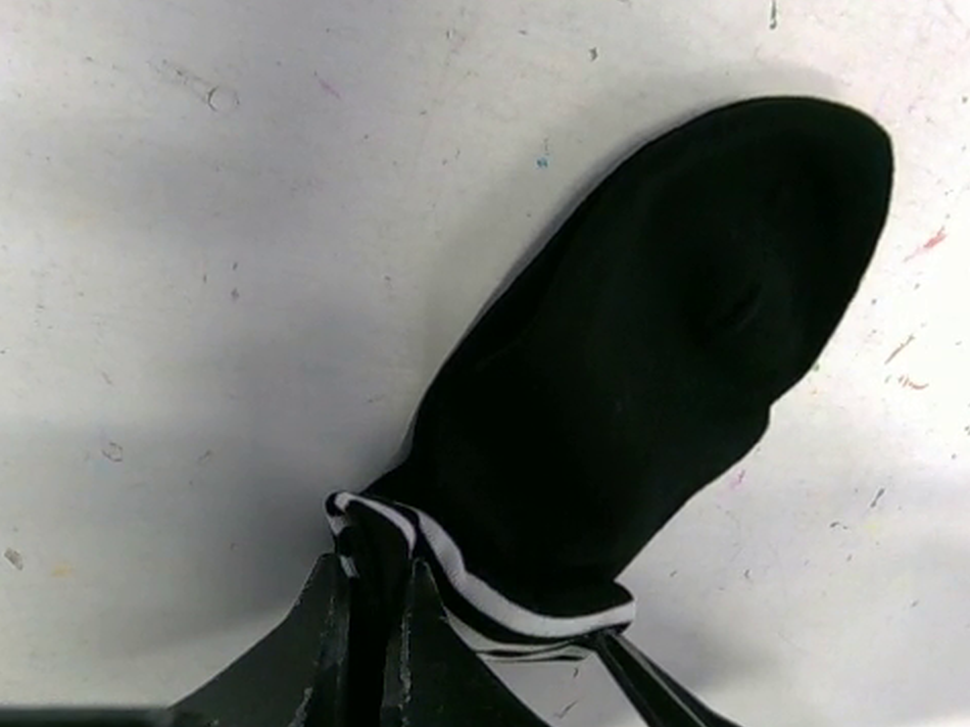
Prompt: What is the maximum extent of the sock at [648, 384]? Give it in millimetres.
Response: 109 millimetres

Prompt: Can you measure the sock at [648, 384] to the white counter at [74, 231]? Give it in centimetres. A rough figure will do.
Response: 11 centimetres

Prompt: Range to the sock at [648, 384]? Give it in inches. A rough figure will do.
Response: 6 inches

